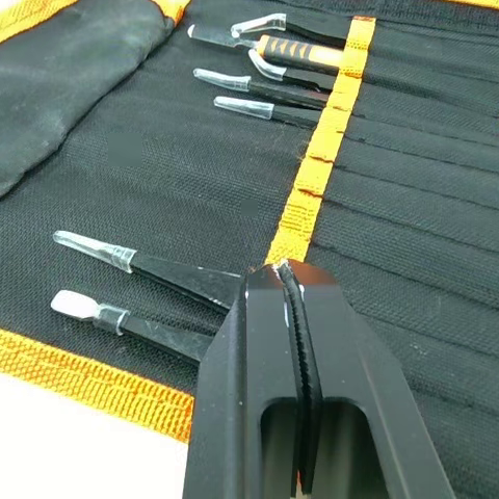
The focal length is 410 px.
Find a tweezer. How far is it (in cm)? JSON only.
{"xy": [284, 94], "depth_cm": 16.2}
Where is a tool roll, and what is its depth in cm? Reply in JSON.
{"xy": [73, 122], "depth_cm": 14.8}
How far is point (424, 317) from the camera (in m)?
0.104
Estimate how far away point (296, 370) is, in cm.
6.2
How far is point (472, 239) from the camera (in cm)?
11.9
